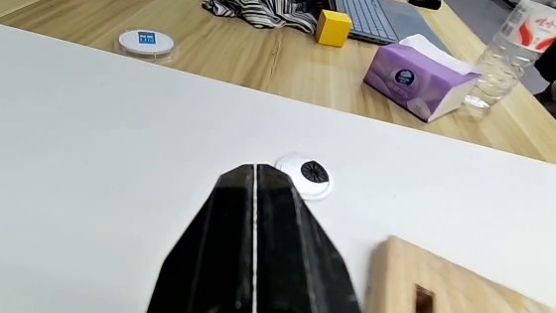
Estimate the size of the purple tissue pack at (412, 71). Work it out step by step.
Real size ≈ 13.7 cm
Edge pixels: (377, 50), (462, 102)
Size in pixels = √((462 - 377)² + (102 - 50)²) = 100 px
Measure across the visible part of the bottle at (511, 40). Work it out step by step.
Real size ≈ 6.4 cm
Edge pixels: (498, 30), (537, 59)
Size in pixels = √((537 - 498)² + (59 - 30)²) = 49 px
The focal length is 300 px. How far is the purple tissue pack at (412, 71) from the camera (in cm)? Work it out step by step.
Depth = focal length · real size / size in pixels = 300 · 13.7 / 100 = 41.1 cm
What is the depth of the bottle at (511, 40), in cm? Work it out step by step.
Depth = focal length · real size / size in pixels = 300 · 6.4 / 49 = 39.2 cm
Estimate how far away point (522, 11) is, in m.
0.40
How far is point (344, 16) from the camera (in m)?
0.51
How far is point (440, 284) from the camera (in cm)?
18.9
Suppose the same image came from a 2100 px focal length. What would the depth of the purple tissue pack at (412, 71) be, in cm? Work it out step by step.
Depth = focal length · real size / size in pixels = 2100 · 13.7 / 100 = 287.7 cm
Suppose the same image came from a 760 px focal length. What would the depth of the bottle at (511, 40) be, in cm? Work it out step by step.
Depth = focal length · real size / size in pixels = 760 · 6.4 / 49 = 99.3 cm
